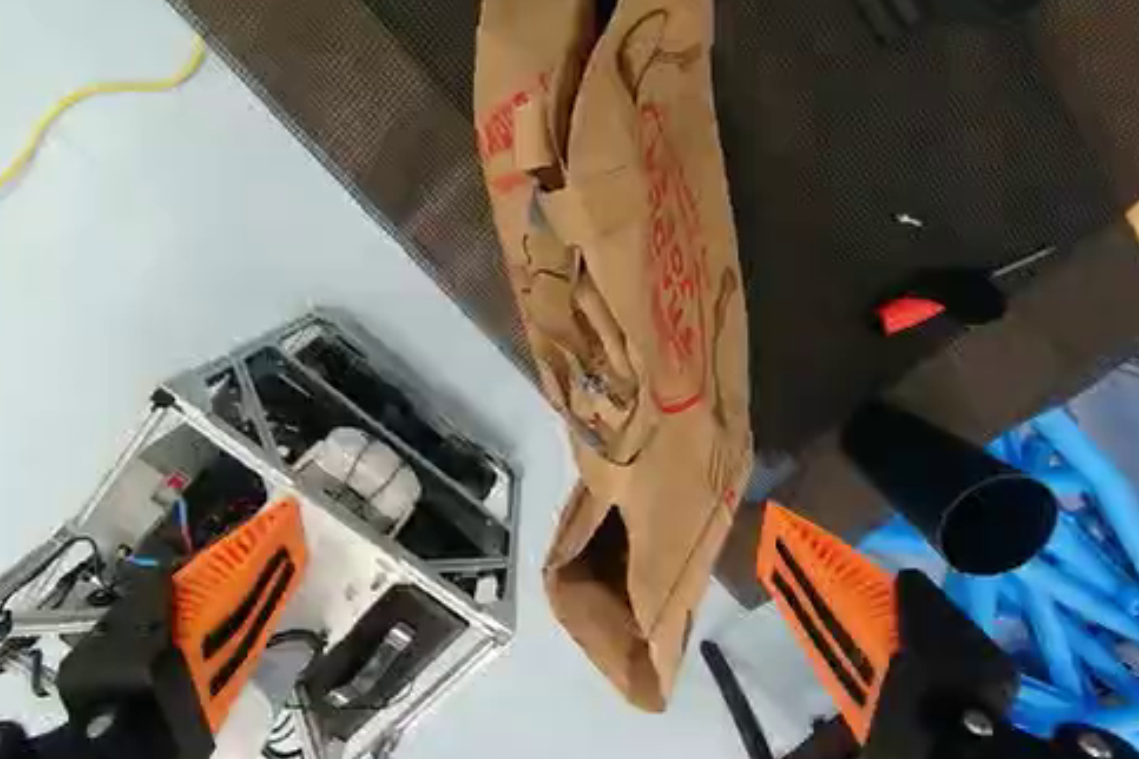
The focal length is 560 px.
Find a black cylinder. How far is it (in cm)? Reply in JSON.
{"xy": [986, 515], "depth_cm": 45.8}
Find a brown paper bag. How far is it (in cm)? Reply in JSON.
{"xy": [593, 43], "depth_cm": 19.9}
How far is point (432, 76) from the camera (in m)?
0.46
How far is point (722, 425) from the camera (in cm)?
39.4
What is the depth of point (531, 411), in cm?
125.0
